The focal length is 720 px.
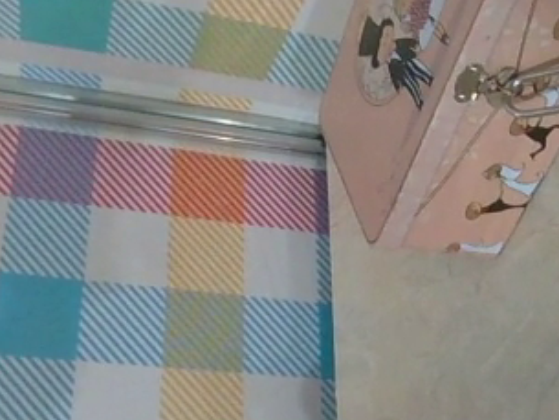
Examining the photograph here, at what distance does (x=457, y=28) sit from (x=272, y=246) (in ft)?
1.557

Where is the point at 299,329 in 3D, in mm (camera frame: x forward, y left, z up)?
(798, -22, -133)

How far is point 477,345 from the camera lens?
480 mm

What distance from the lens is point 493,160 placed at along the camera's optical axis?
16.70 inches

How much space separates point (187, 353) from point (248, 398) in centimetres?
8.0

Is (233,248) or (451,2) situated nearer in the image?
(451,2)

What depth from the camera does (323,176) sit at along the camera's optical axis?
89.9cm

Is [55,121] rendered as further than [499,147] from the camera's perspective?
Yes

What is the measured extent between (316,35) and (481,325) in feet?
1.233

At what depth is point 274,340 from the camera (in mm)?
784

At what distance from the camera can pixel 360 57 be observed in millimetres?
514

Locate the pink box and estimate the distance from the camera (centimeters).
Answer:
(437, 21), 41.3 centimeters

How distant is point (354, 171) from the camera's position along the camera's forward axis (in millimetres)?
497

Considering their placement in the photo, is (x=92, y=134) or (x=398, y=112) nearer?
(x=398, y=112)

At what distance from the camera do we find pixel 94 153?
2.676 ft

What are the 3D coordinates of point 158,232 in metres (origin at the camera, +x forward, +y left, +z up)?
(0.798, 0.135, -0.025)

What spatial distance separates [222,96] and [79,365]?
340 mm

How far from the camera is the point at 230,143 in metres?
0.867
